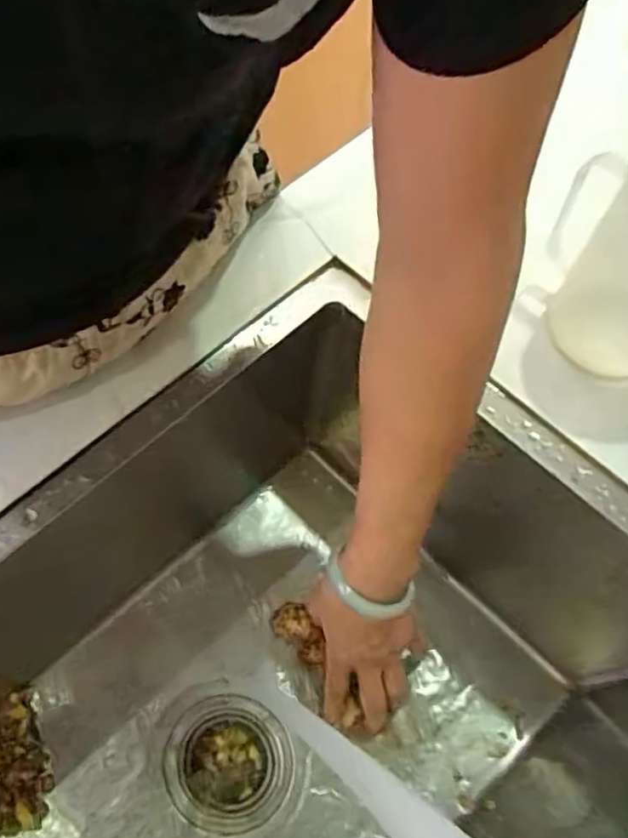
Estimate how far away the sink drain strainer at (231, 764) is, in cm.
55.1
